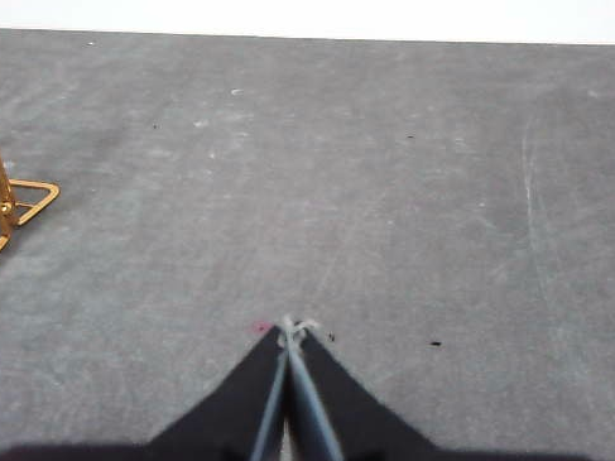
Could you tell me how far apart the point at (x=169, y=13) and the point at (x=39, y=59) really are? 17 cm.
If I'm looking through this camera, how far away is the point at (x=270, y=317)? 30 cm.
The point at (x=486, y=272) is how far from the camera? 34 cm.
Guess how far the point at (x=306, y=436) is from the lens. 10 cm.
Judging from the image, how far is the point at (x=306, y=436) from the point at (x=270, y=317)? 20 cm.
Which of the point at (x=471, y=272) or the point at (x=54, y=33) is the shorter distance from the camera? The point at (x=471, y=272).
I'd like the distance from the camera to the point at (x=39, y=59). 63 cm.
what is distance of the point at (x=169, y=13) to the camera 71 cm.
